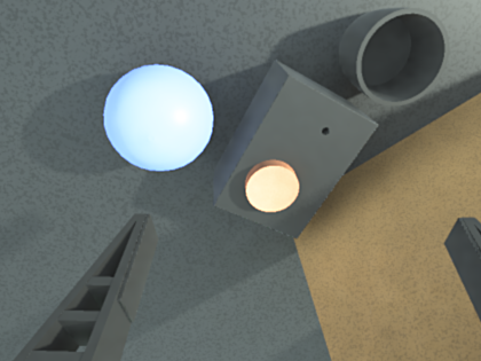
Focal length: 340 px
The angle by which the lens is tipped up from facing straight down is 29°.
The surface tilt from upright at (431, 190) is 0°.
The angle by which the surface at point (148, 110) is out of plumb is 64°.
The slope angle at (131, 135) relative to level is 21°.
